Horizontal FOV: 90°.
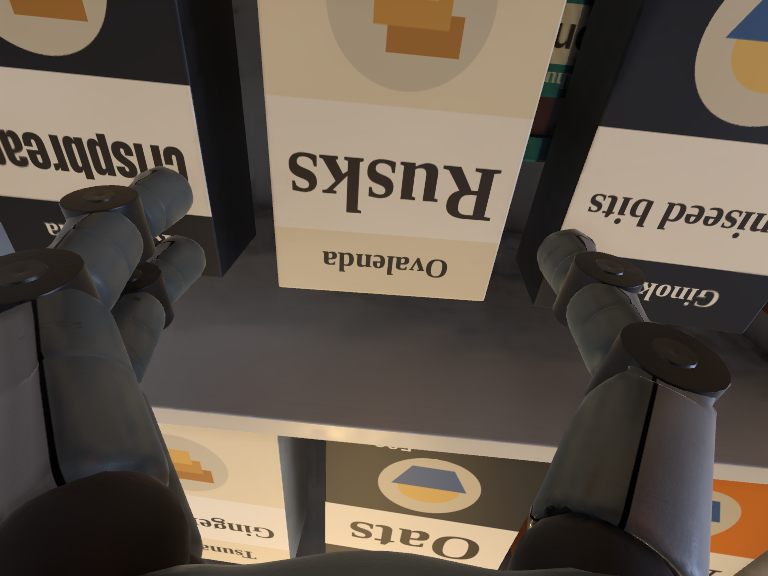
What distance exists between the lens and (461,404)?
0.240 meters

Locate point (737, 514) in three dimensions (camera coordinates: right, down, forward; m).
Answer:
(0.242, 0.155, 0.262)

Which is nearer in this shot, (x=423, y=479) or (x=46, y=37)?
(x=46, y=37)

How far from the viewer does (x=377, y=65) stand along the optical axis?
0.437ft

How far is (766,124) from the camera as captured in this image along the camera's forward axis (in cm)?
13.7

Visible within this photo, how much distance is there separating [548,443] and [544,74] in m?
0.190

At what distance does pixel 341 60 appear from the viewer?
0.132 metres

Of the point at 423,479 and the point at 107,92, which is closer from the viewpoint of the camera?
the point at 107,92

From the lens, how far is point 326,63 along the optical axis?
0.133 metres

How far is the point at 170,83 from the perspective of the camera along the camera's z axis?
14.0 cm

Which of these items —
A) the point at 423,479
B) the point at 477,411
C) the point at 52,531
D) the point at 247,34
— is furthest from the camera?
the point at 247,34

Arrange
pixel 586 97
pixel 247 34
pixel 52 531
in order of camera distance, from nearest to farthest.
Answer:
pixel 52 531, pixel 586 97, pixel 247 34

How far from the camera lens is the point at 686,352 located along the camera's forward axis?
78mm

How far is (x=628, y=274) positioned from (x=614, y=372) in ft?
0.119

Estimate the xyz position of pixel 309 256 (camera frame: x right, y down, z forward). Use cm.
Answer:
(-3.4, -1.4, 17.4)

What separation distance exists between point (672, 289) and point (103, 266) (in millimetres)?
212

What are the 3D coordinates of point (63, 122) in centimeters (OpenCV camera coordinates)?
(-12.5, -6.5, 15.0)

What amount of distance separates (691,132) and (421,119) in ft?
0.325

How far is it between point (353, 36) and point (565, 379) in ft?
0.799

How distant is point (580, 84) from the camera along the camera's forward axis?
0.165m

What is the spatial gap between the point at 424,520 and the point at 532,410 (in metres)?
0.132

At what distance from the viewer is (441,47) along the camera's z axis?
0.428ft

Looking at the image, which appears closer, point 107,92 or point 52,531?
point 52,531
